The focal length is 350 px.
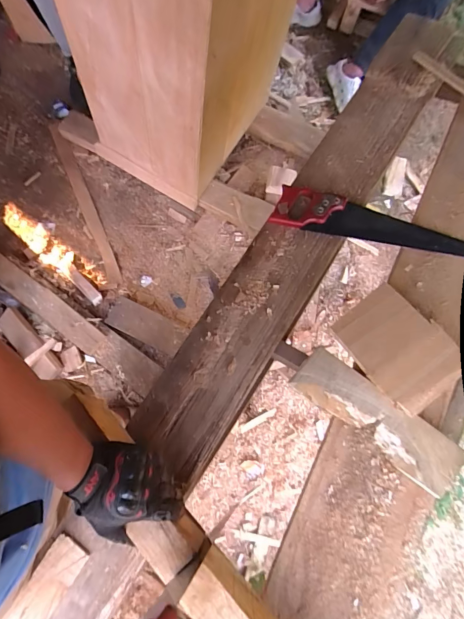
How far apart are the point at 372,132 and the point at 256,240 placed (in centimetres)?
36.9

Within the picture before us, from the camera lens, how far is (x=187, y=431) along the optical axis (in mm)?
618

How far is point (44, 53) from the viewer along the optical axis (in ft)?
5.760

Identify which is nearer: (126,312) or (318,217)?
(318,217)

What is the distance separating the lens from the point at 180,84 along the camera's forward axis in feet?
3.093

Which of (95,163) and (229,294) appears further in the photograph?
(95,163)

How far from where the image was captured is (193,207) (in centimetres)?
146.9

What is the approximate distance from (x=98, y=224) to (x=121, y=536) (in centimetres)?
130.6

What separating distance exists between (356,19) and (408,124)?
119.2 cm

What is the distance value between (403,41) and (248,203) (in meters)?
0.683

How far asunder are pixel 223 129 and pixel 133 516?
1.145 m

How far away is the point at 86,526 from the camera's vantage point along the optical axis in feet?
1.863

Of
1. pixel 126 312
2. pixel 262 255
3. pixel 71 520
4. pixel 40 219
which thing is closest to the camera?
pixel 71 520

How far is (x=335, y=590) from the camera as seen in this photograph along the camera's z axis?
1.777 feet

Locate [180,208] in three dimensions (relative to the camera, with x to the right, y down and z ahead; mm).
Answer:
(-215, -419, 1499)

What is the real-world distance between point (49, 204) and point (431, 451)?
1632 mm

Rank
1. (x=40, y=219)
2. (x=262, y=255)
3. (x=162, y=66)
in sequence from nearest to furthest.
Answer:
1. (x=262, y=255)
2. (x=162, y=66)
3. (x=40, y=219)

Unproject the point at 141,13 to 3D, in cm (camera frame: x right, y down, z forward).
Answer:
(-20.4, -66.2, 82.2)

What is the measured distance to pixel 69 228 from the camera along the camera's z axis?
1.486 meters

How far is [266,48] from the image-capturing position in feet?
3.672

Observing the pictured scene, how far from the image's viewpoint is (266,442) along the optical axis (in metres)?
1.303

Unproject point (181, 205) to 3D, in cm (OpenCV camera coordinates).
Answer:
(-21.0, -43.0, 149.5)
